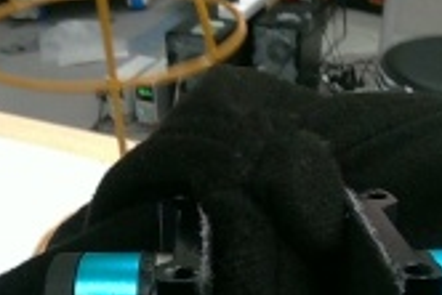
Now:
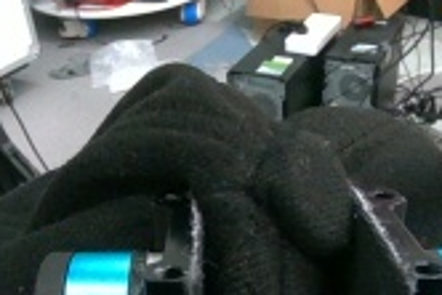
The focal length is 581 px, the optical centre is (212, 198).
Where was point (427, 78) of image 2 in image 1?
[348, 53]
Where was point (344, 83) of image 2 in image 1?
[271, 48]
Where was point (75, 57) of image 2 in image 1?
[26, 35]
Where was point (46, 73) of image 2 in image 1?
out of view
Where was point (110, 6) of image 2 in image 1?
out of view
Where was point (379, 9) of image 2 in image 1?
out of view
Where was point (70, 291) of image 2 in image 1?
on the gripper
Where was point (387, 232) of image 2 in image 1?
on the gripper
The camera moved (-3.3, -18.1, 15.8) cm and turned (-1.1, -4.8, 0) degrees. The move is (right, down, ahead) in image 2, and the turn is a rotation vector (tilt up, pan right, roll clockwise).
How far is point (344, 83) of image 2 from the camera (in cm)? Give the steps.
Same point in image 1: (271, 48)
Lens distortion: small
Without the rotation = (271, 48) rotated by (1.1, 4.8, 0) degrees = (321, 34)
Shift in y = 34 - 83 = -49 px
Pixels from centre = 34 - 198 = -164 px
Depth = (focal length * move down - pixels from centre * move ahead) / shift = (581 * (-18.1) - (-164) * 15.8) / (-49) = (-10516.1 - (-2591.2)) / (-49) = -7924.9 / (-49) = 161.7 cm
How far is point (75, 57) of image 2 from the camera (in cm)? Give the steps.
Same point in image 1: (26, 35)
Lens distortion: small
Without the rotation = (26, 35) rotated by (1.1, 4.8, 0) degrees = (78, 27)
Shift in y = 27 - 57 = -30 px
Pixels from centre = 27 - 198 = -171 px
Depth = (focal length * move down - pixels from centre * move ahead) / shift = (581 * (-18.1) - (-171) * 15.8) / (-30) = (-10516.1 - (-2701.8)) / (-30) = -7814.3 / (-30) = 260.5 cm
